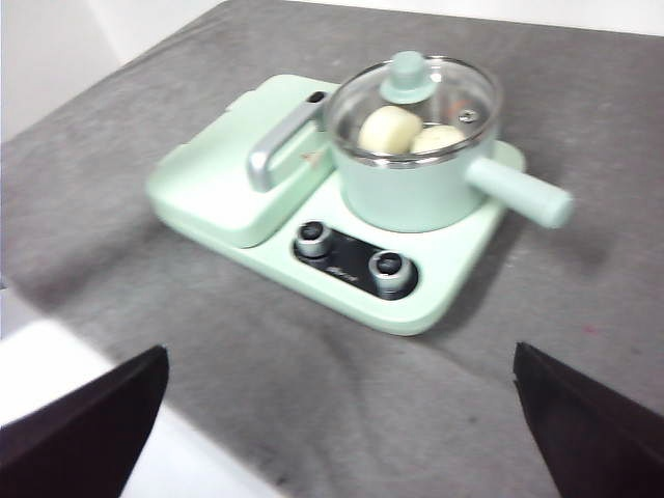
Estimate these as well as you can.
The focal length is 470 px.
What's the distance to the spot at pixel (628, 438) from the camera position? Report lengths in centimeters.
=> approximately 7.9 cm
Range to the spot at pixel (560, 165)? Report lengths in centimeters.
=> approximately 54.7 cm
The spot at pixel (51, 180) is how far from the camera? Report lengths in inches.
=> approximately 28.0 in
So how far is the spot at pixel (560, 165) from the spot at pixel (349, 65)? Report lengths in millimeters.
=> approximately 400 mm
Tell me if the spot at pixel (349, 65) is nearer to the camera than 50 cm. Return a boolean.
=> false
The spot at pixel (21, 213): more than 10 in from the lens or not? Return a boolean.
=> true
